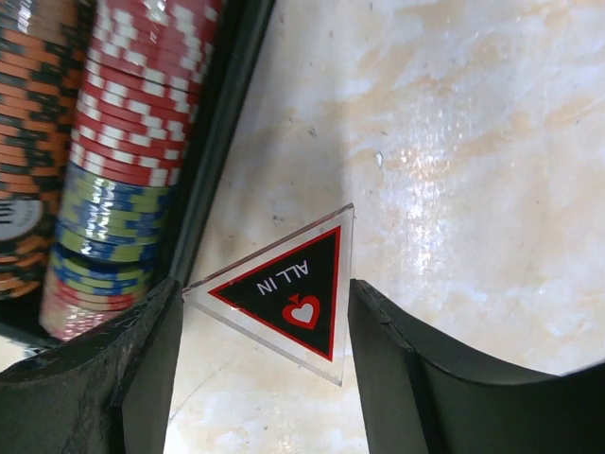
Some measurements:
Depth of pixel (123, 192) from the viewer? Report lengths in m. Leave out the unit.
0.137
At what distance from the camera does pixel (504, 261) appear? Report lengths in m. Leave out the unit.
0.187
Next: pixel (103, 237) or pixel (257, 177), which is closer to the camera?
pixel (103, 237)
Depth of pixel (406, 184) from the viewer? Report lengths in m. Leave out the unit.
0.179
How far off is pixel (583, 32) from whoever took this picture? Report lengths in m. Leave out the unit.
0.161
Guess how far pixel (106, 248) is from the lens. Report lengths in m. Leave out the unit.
0.142
